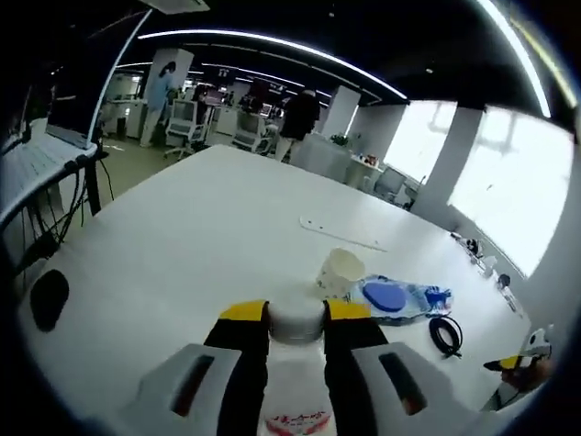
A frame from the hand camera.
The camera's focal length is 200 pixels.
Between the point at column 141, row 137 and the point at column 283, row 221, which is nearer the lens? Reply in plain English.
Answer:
The point at column 283, row 221 is closer.
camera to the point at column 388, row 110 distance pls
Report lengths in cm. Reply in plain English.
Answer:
The point at column 388, row 110 sits about 435 centimeters away.
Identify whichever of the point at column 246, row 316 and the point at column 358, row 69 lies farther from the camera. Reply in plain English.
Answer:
The point at column 358, row 69, I'd say.
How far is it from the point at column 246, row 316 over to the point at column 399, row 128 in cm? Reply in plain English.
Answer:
My estimate is 506 centimeters.
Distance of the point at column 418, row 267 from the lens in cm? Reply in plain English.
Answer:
Around 52 centimeters.
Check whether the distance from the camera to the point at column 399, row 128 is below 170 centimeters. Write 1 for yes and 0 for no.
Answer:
0
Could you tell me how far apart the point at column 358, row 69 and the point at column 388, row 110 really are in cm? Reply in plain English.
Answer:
178 centimeters
